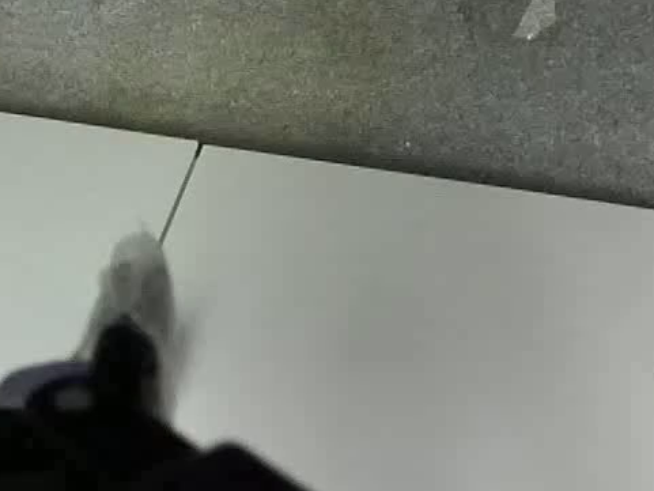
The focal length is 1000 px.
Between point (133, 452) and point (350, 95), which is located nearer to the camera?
point (133, 452)

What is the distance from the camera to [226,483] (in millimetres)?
93

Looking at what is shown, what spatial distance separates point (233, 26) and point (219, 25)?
0.01m

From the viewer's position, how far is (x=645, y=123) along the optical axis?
3.648 ft

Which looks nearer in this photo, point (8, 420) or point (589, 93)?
point (8, 420)

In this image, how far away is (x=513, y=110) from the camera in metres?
1.10

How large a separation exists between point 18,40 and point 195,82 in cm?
20.2

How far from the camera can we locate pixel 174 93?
1.09 m

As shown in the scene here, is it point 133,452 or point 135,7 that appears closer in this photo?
point 133,452

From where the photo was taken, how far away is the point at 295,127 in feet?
3.63

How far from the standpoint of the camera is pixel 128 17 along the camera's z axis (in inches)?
41.70

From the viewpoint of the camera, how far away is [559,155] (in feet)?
3.69

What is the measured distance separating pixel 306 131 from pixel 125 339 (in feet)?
3.23

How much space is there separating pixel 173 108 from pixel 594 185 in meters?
0.47

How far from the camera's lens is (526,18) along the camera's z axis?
1.06 meters

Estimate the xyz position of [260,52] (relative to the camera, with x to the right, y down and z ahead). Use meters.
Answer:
(-0.073, -0.210, 1.075)

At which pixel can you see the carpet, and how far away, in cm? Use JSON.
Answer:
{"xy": [271, 3], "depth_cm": 105.4}

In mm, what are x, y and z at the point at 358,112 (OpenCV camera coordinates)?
(33, -147, 1101)
